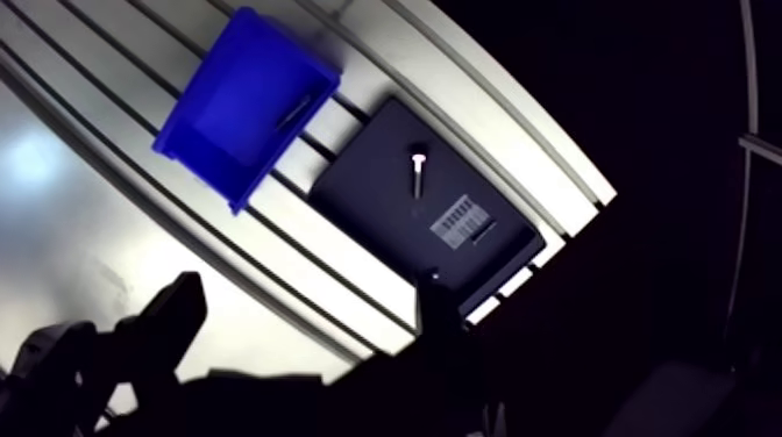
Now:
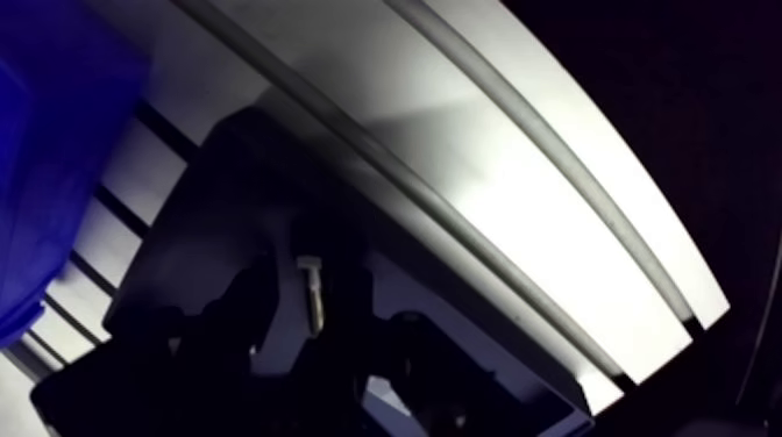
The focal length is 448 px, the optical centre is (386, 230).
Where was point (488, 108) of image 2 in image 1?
[488, 98]
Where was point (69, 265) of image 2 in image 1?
[267, 177]
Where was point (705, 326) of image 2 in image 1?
[605, 205]
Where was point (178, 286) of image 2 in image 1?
[353, 174]
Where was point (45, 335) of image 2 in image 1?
[227, 228]
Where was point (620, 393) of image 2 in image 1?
[564, 242]
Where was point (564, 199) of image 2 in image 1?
[521, 135]
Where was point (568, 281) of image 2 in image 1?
[526, 174]
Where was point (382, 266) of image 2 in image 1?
[446, 163]
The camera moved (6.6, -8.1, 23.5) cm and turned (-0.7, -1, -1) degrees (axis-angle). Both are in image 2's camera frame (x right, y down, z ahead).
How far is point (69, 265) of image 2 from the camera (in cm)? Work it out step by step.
Same point in image 1: (267, 177)
Lens distortion: too large to triangulate
Estimated depth ≈ 20.2 cm
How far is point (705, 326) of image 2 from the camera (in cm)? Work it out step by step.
Same point in image 1: (605, 205)
Lens distortion: too large to triangulate
Estimated depth ≈ 19.4 cm
